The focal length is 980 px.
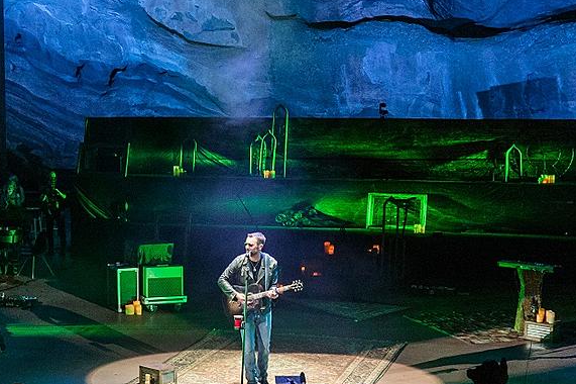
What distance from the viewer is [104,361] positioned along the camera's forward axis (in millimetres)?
12604

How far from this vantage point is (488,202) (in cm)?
1828

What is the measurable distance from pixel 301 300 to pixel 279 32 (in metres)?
11.1

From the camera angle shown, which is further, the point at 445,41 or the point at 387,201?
the point at 445,41

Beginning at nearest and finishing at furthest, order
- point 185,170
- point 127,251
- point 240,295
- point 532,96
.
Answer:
1. point 240,295
2. point 127,251
3. point 185,170
4. point 532,96

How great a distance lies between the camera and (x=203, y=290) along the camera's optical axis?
17685 mm

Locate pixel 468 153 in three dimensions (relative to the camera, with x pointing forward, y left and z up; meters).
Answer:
(18.84, -3.43, 0.74)

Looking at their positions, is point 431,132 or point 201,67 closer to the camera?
point 431,132

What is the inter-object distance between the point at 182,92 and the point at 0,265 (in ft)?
32.4

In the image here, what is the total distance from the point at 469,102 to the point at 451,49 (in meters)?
1.44

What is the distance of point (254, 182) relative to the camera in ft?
62.4

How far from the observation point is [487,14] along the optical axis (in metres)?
25.0

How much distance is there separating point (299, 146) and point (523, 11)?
8176 mm

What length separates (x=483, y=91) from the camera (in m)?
24.9

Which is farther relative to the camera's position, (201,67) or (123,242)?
(201,67)

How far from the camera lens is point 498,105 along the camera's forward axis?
24.7 metres

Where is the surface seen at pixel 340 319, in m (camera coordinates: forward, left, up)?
(15.48, -0.82, -2.00)

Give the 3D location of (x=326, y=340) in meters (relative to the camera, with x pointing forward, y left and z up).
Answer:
(13.99, -0.54, -2.10)

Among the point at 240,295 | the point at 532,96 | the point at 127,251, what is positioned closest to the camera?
the point at 240,295

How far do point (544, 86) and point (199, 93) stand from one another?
29.4 ft

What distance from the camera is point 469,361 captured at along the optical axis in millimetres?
12786

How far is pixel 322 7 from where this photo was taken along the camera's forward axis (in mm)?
26144

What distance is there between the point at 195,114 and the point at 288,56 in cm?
294
